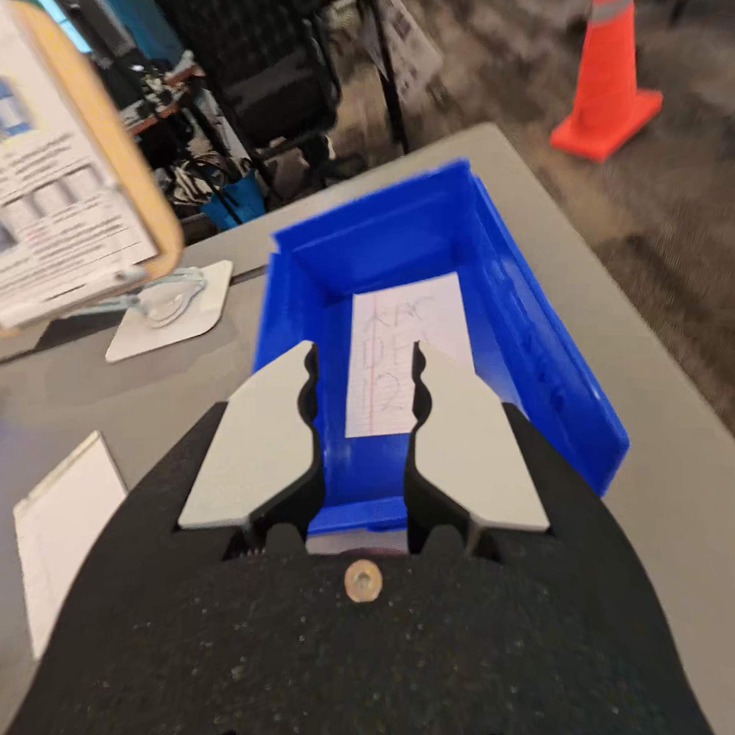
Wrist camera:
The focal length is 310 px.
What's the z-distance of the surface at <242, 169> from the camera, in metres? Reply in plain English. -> In this image, the depth of the surface at <242, 169> is roughly 1.993 metres.
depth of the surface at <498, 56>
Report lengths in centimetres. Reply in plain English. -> The surface at <498, 56> appears at a camera distance of 217.5 centimetres.
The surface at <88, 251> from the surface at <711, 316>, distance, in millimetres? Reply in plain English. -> In the real scene, the surface at <88, 251> and the surface at <711, 316> are separated by 1428 millimetres, point to point.
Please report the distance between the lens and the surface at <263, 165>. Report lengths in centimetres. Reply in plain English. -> The range from the camera to the surface at <263, 165> is 186.7 centimetres.
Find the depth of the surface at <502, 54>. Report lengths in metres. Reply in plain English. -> The depth of the surface at <502, 54> is 2.182 metres.
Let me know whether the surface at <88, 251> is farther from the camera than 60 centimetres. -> No.
